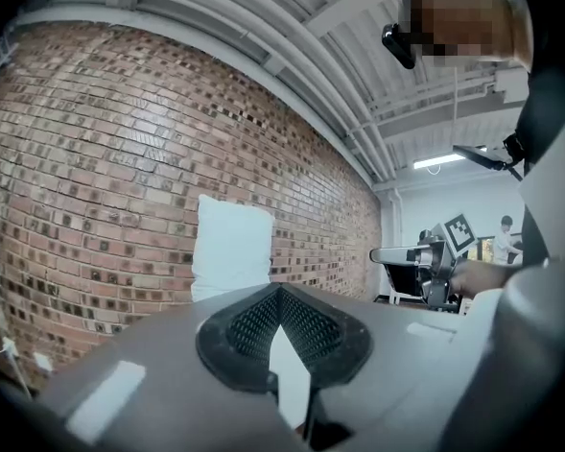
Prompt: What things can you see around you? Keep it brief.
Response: Brick wall, white pillow-like object, grey tabletop, black gripper fingers, robotic device, people, ceiling light.

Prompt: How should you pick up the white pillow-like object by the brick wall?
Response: Pinch it gently by an edge or corner and lift slowly, since it looks soft and may sag.

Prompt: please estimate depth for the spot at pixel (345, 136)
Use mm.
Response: 2042

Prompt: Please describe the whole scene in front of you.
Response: My black gripper fingers are over a grey tabletop, with a white pillow-like object standing near a brick wall. To the right there is a mechanical device, and someone is close to the camera with their face blurred out. Farther back, another person in a light top stands in a bright room under a white ceiling with exposed pipes.

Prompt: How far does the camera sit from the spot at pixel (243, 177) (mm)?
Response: 768

